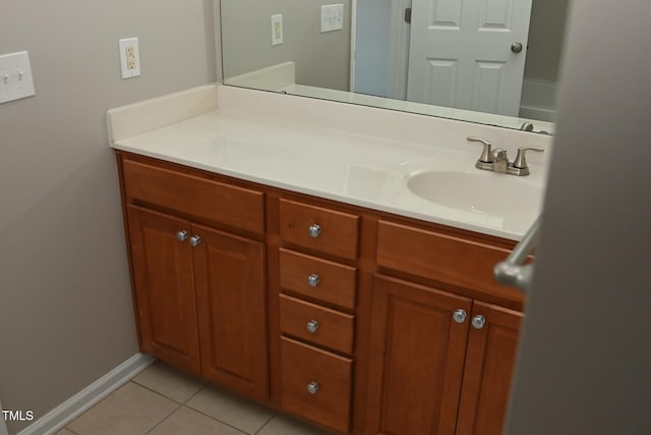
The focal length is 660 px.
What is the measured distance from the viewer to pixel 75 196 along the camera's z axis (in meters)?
1.96

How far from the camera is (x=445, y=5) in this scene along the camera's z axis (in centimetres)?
197

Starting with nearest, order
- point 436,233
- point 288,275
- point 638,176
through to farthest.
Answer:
point 638,176 → point 436,233 → point 288,275

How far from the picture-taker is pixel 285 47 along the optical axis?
7.58ft

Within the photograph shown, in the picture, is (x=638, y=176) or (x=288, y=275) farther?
(x=288, y=275)

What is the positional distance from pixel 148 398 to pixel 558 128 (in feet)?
6.30

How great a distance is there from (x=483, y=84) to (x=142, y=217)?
113 cm

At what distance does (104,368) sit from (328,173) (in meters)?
1.05

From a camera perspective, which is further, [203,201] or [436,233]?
[203,201]

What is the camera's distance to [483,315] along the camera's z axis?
1.56 metres

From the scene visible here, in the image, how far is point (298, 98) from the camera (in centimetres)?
222

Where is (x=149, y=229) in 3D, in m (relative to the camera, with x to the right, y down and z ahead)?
(-0.56, 0.04, 2.08)

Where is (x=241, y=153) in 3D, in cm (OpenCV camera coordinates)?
(-25, -19, 197)

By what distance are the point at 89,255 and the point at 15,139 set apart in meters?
0.45

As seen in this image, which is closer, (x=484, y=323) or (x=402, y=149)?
(x=484, y=323)

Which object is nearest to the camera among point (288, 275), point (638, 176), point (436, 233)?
point (638, 176)

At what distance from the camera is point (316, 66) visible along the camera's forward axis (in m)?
2.24

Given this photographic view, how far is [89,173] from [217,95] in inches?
23.5

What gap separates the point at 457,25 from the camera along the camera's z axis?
196cm

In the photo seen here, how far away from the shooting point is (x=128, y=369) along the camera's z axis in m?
2.29

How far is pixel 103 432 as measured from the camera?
206 centimetres

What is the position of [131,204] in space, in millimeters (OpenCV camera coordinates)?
(-616, -42, 2094)

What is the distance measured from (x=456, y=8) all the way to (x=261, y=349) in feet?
3.85
